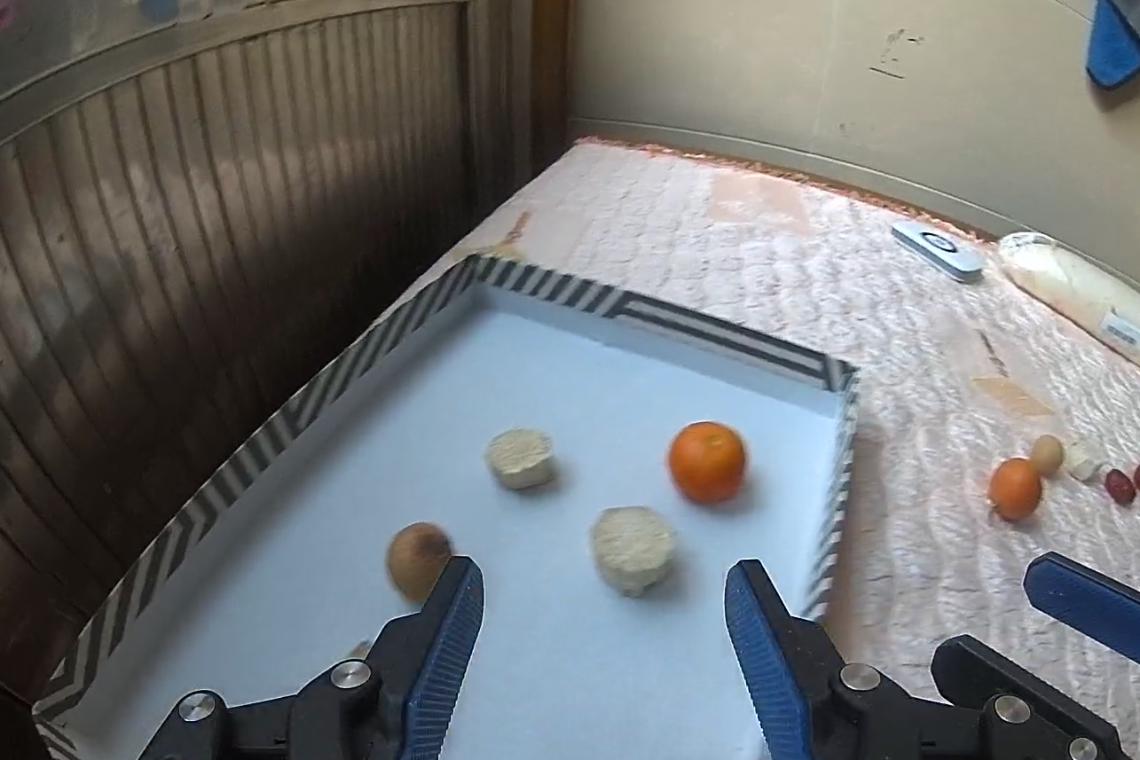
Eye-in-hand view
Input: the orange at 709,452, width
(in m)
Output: I'd put it at 0.032 m.
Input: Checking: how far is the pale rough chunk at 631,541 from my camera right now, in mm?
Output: I'd estimate 193 mm.
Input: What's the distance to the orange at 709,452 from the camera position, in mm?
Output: Its depth is about 213 mm.
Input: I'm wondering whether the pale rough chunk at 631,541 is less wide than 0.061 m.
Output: yes
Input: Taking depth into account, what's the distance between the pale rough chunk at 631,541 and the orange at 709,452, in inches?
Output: Roughly 1.9 in in a straight line.
